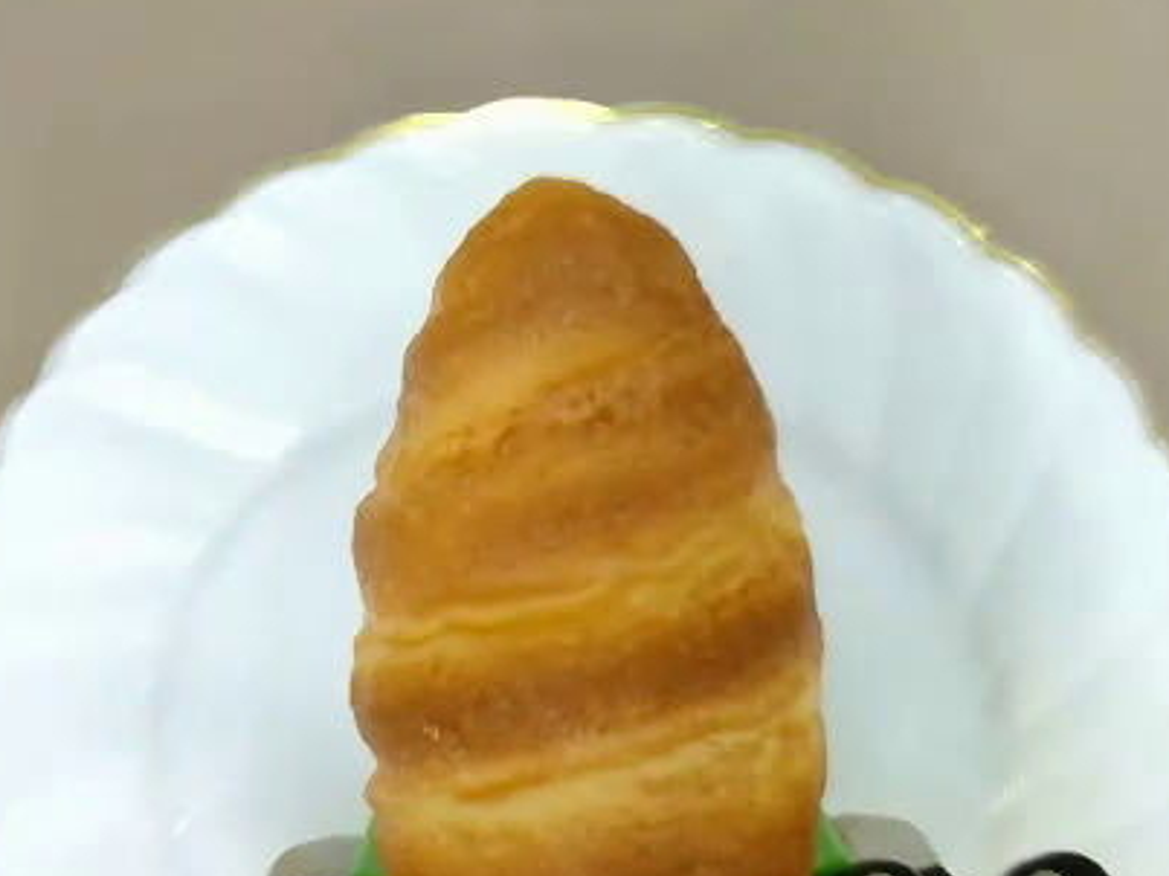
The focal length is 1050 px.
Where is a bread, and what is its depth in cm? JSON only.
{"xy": [590, 648], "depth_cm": 10.2}
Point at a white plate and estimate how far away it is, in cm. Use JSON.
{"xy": [152, 610], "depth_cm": 14.6}
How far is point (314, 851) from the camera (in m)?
0.124
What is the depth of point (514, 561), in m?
0.105
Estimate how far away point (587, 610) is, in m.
0.102
